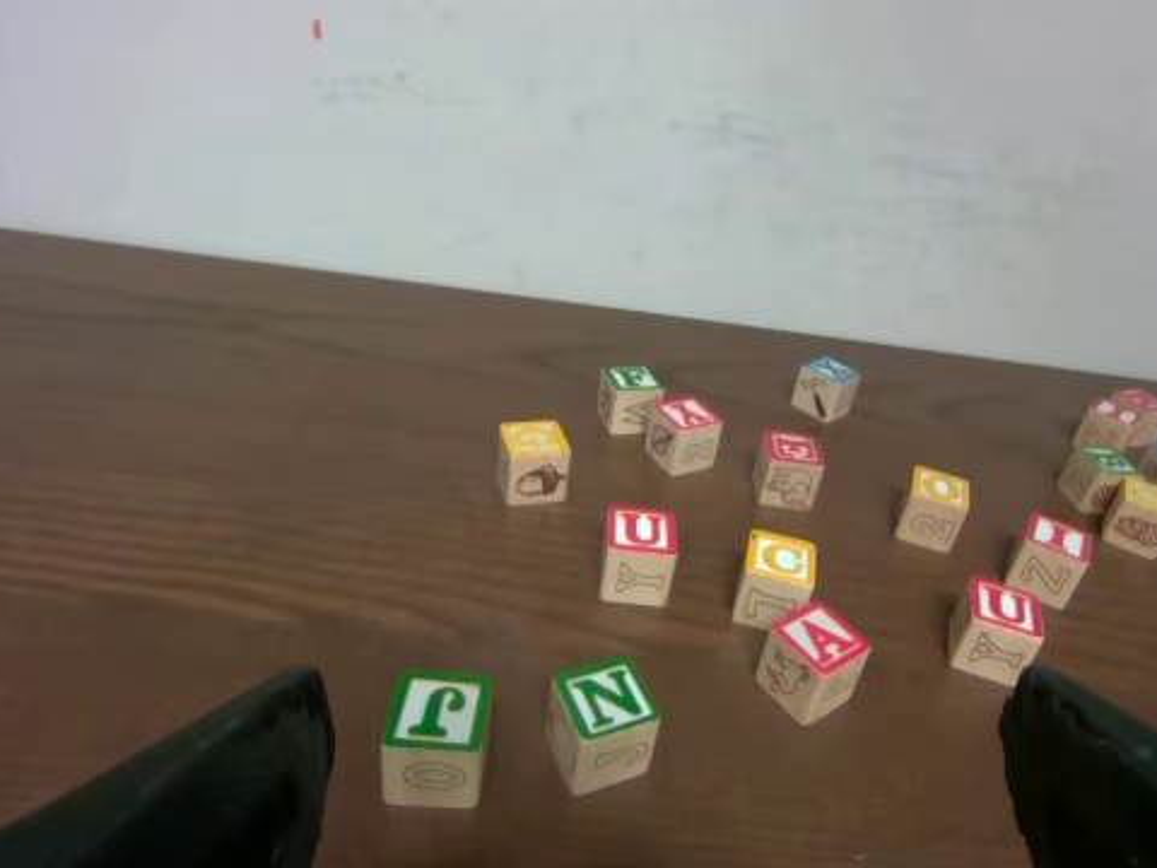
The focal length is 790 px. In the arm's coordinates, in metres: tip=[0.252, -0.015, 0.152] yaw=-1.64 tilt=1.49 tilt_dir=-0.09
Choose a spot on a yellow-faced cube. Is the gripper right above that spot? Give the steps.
Yellow-faced cube: pixel (536, 447)
Spot straight below the gripper: below the picture
Offset right in the picture: about -0.038 m
Offset up in the picture: about 0.260 m
Picture right, in the arm's axes = (cos(yaw), sin(yaw)) = (cos(-1.64), sin(-1.64)) = (-0.069, -0.998)
Picture up, in the arm's axes = (-sin(yaw), cos(yaw)) = (0.998, -0.069)
Move = offset right * picture right + offset up * picture up = -0.038 * (-0.069, -0.998) + 0.260 * (0.998, -0.069) = (0.262, 0.020) m
Goal = tip + move = (0.252, -0.015) + (0.262, 0.020) = (0.514, 0.005) m
Length of the move = sqrt(0.262^2 + 0.020^2) = 0.263 m
Lined up (within 0.02 m)? 0.263 >= 0.02, so no
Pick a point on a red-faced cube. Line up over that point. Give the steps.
Red-faced cube: pixel (642, 529)
Spot straight below the gripper: below the picture
Offset right in the picture: about 0.016 m
Offset up in the picture: about 0.209 m
Picture right, in the arm's axes = (cos(yaw), sin(yaw)) = (cos(-1.64), sin(-1.64)) = (-0.069, -0.998)
Picture up, in the arm's axes = (-sin(yaw), cos(yaw)) = (0.998, -0.069)
Move = offset right * picture right + offset up * picture up = 0.016 * (-0.069, -0.998) + 0.209 * (0.998, -0.069) = (0.207, -0.030) m
Goal = tip + move = (0.252, -0.015) + (0.207, -0.030) = (0.459, -0.045) m
Length of the move = sqrt(0.207^2 + (-0.030)^2) = 0.209 m
Lined up before moving (within 0.02 m)? 0.209 >= 0.02, so no
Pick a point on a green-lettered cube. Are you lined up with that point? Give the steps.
Green-lettered cube: pixel (439, 719)
Spot straight below the gripper: below the picture
Offset right in the picture: about -0.046 m
Offset up in the picture: about 0.100 m
Picture right, in the arm's axes = (cos(yaw), sin(yaw)) = (cos(-1.64), sin(-1.64)) = (-0.069, -0.998)
Picture up, in the arm's axes = (-sin(yaw), cos(yaw)) = (0.998, -0.069)
Move = offset right * picture right + offset up * picture up = -0.046 * (-0.069, -0.998) + 0.100 * (0.998, -0.069) = (0.103, 0.039) m
Goal = tip + move = (0.252, -0.015) + (0.103, 0.039) = (0.355, 0.024) m
Length of the move = sqrt(0.103^2 + 0.039^2) = 0.110 m
Lined up (within 0.02 m)? 0.110 >= 0.02, so no
